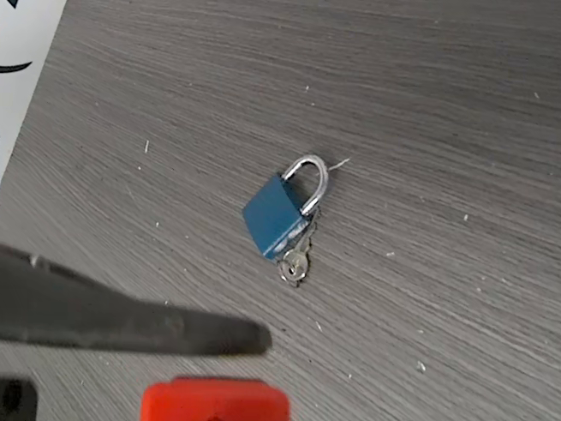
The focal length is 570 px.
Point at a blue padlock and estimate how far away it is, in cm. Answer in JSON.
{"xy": [277, 220], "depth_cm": 34.8}
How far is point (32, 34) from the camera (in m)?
0.72
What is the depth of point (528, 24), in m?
0.29
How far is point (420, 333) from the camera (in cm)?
28.5
